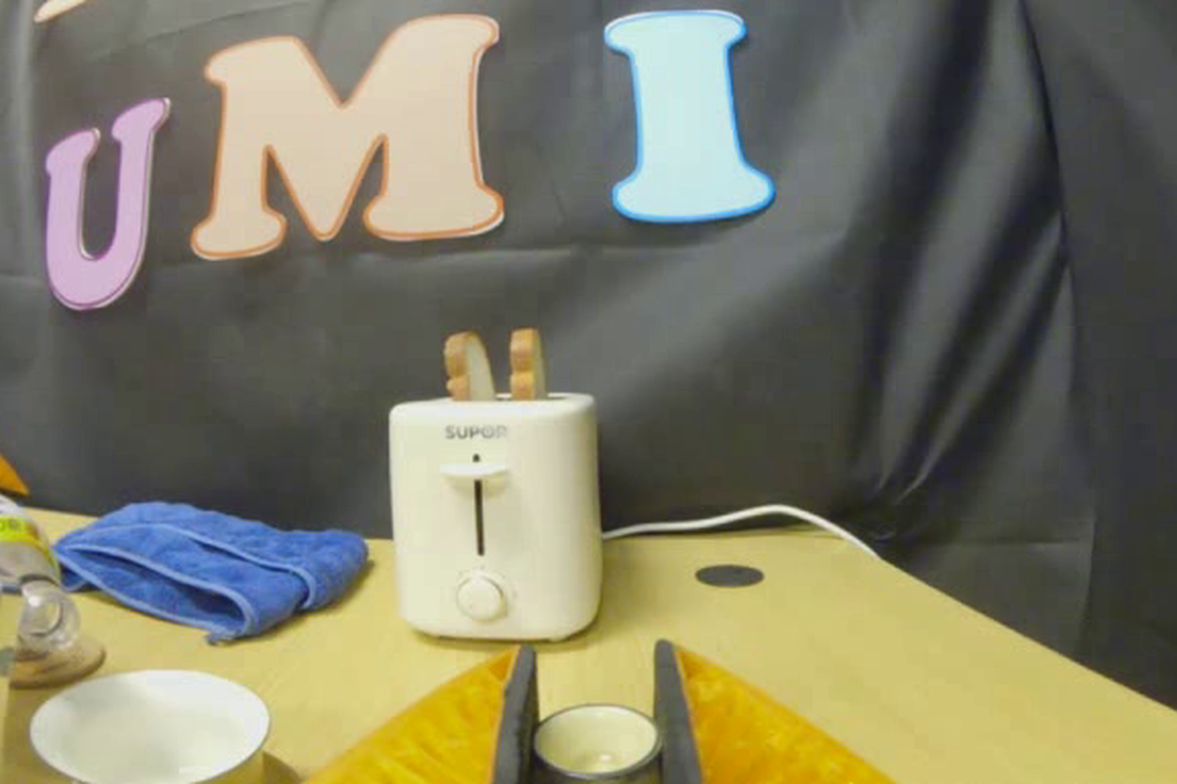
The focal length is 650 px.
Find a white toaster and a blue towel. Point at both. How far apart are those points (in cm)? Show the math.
White toaster: at (489, 459), depth ≈ 42.0 cm
Blue towel: at (190, 565), depth ≈ 41.6 cm
Offset across the image ≈ 26.5 cm
Depth offset = 42.0 − 41.6 = 0.4 cm
Total distance = √(offset across the image² + depth offset²) = √(26.5² + 0.4²) = 26.5 cm
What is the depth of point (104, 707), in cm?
16.8
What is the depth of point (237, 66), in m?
0.668
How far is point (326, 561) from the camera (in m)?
0.510
